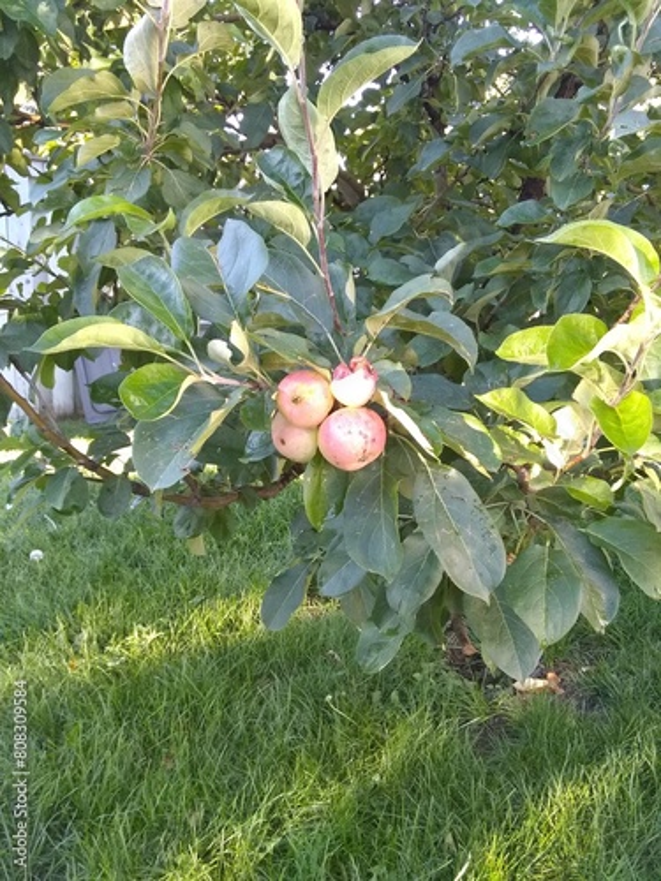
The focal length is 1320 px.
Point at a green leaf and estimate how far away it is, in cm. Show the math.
Pixel: (459, 529)
Opposite edges: (427, 467), (490, 591)
Size in the image = sqrt((490 - 427)^2 + (591 - 467)^2) = 139 px
True size ≈ 9.6 cm
Depth = focal length * true size / size in the image = 1320 * 9.6 / 139 = 91.2 cm
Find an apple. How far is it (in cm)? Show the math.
Pixel: (351, 437)
Opposite edges: (319, 450), (385, 425)
Size in the image = sqrt((385 - 319)^2 + (450 - 425)^2) = 71 px
True size ≈ 4.4 cm
Depth = focal length * true size / size in the image = 1320 * 4.4 / 71 = 81.8 cm
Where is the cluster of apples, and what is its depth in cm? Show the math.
Pixel: (330, 416)
Opposite edges: (275, 414), (385, 423)
Size in the image = sqrt((385 - 275)^2 + (423 - 414)^2) = 110 px
True size ≈ 7.0 cm
Depth = focal length * true size / size in the image = 1320 * 7.0 / 110 = 84.0 cm
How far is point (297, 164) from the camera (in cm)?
92.5
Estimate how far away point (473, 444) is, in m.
0.918
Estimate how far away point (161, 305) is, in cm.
85.9
